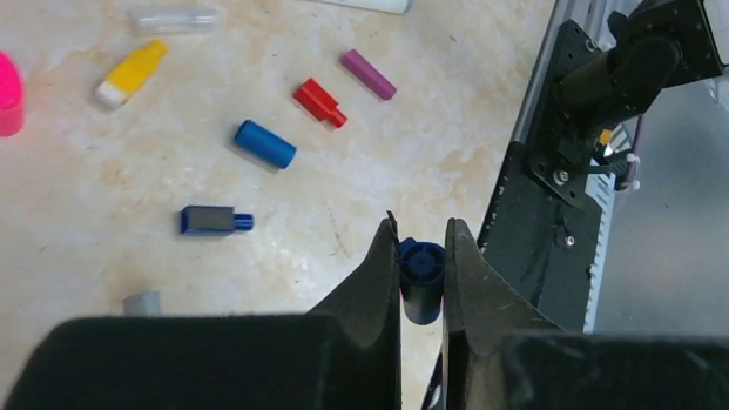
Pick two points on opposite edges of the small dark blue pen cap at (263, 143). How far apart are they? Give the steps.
Physical size ≈ 3.1 cm
Endpoints: (238, 130), (291, 158)
Size in pixels = √((291 − 238)² + (158 − 130)²) = 60 px
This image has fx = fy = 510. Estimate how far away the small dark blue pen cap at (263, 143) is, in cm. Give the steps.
Depth = focal length × physical size ÷ size in pixels = 510 × 3.1 ÷ 60 = 26.4 cm
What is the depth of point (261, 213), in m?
0.273
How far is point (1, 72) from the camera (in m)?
0.194
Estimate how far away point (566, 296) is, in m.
0.397
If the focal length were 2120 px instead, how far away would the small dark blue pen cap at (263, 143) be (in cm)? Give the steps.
Depth = focal length × physical size ÷ size in pixels = 2120 × 3.1 ÷ 60 = 109.5 cm
